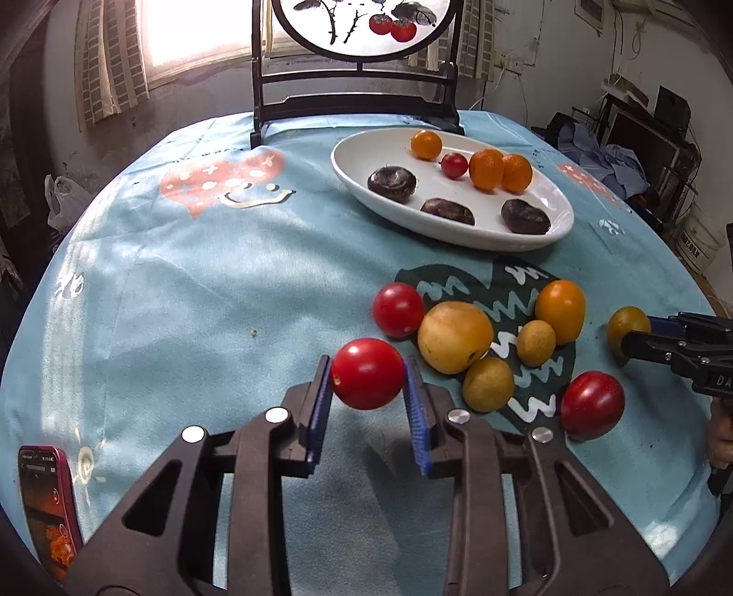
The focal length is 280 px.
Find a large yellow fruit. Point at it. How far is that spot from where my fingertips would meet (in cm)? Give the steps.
Where the fingertips would meet: at (365, 364), depth ≈ 13.1 cm
Large yellow fruit: at (455, 336), depth ≈ 12.7 cm
Forward = object depth − fingertip depth = 12.7 − 13.1 = -0.4 cm
Right of the fingertips ≈ 4.2 cm
Down from the fingertips ≈ -1.3 cm
Total distance = √(forward² + right² + down²) = √((-0.4)² + 4.2² + (-1.3)²) = 4.4 cm
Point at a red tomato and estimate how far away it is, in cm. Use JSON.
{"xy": [367, 373], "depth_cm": 10.3}
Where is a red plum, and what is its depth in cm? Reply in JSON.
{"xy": [593, 405], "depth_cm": 9.8}
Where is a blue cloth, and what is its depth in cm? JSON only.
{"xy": [183, 298], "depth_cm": 16.1}
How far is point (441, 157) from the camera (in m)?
0.333
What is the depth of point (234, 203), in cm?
23.6
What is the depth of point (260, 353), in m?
0.144
